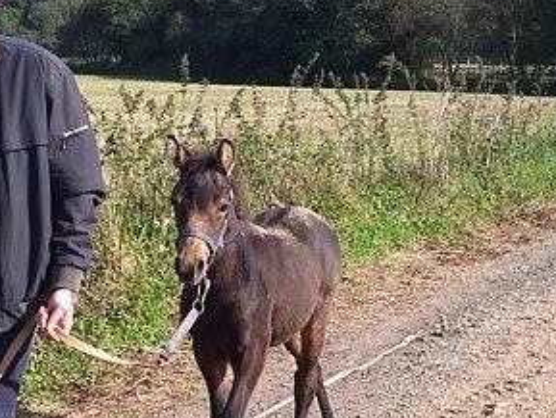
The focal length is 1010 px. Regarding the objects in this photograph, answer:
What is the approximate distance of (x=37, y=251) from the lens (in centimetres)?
371

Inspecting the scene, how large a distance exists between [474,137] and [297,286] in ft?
32.9

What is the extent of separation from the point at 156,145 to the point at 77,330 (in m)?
2.49

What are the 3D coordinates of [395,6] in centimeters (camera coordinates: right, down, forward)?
(619, -1081, 5545)

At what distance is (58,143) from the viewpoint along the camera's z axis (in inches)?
146

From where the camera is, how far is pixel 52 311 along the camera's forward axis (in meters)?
3.62

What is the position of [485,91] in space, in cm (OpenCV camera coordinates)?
(336, -191, 1704)

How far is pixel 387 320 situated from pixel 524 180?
23.9 ft

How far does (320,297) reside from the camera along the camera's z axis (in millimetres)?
5766

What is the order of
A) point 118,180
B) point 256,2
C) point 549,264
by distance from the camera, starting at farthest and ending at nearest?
point 256,2 > point 549,264 > point 118,180

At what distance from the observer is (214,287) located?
4.76 meters

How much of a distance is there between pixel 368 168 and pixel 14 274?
9.37m

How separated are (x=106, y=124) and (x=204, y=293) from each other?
4.69m

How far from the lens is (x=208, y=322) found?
4830mm

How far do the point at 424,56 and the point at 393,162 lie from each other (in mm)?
39469

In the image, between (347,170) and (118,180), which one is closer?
(118,180)

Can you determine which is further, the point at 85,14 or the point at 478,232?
the point at 85,14

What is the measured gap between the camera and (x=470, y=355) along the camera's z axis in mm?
7641

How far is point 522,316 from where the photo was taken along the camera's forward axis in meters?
8.80

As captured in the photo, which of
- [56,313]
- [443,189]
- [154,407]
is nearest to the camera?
[56,313]

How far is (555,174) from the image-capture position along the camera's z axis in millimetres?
16376

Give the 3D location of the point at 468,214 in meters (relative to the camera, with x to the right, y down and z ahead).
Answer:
(2.41, 0.08, 13.26)

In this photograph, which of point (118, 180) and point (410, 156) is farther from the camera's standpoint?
point (410, 156)
